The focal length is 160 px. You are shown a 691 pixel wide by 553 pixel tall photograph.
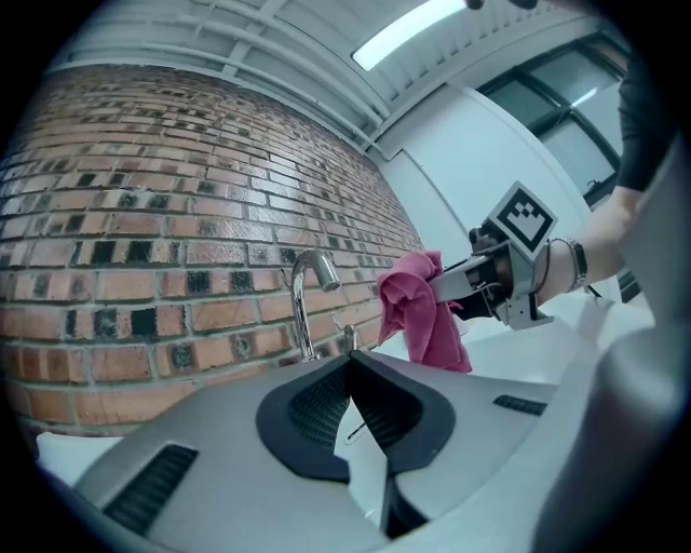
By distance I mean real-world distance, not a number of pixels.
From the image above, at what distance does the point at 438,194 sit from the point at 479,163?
1.569ft

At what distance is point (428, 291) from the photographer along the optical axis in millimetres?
162

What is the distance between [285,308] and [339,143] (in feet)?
4.66

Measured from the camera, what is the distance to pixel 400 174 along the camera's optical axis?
4.971 ft

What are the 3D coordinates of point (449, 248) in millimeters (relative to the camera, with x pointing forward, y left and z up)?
(1260, -885, 219)

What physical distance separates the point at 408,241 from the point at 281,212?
3.114 ft

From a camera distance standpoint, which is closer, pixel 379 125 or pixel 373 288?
pixel 373 288

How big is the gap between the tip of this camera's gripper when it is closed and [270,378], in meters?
0.06

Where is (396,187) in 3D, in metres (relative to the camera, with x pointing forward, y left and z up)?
(1.553, -0.522, 0.916)

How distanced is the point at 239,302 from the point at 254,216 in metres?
0.22

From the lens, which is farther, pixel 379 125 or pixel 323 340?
pixel 379 125

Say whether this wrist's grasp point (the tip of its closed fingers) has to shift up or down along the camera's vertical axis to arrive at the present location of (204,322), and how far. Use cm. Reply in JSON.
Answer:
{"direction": "down", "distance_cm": 2.7}

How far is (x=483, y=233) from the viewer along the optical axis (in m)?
0.16

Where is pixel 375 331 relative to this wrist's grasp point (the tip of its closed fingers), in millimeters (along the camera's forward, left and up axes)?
(383, -81, -127)

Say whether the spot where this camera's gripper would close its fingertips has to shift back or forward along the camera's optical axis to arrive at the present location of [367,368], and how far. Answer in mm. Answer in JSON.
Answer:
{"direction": "back", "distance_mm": 26}

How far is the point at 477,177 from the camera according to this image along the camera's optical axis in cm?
104.3

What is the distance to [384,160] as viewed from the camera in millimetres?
1608

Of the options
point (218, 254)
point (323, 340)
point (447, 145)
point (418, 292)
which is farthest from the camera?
point (447, 145)

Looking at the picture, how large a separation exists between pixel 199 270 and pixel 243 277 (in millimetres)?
85

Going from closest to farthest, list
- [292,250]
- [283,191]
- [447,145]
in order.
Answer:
[292,250], [283,191], [447,145]

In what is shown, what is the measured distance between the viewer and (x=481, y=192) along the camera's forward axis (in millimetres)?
1045

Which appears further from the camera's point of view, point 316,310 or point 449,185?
point 449,185

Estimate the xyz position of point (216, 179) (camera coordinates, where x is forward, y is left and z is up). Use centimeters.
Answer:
(31.6, 33.6, 24.3)

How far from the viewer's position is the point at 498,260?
13.3 centimetres

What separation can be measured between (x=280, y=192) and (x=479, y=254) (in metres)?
0.53

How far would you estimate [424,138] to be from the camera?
128.6cm

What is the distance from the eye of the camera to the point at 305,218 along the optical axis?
1.598 feet
